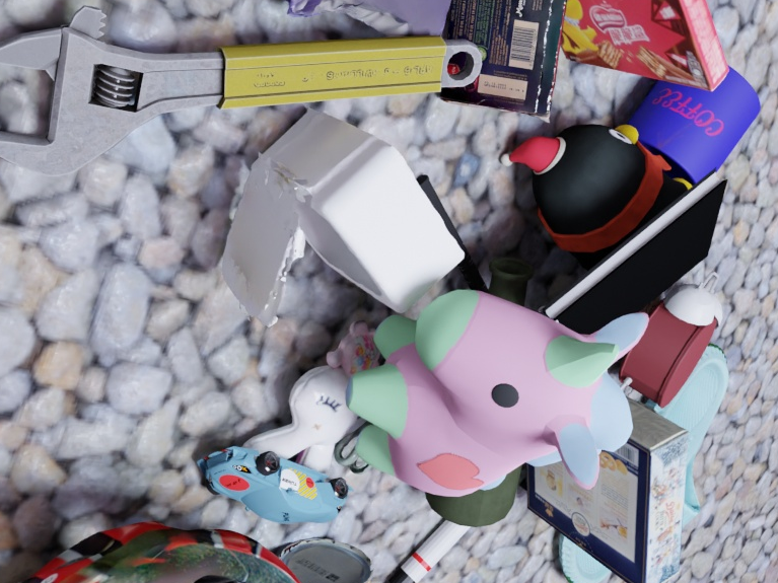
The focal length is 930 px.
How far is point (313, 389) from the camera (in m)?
0.615
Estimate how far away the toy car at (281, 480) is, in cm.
62.0
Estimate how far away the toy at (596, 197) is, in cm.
67.9
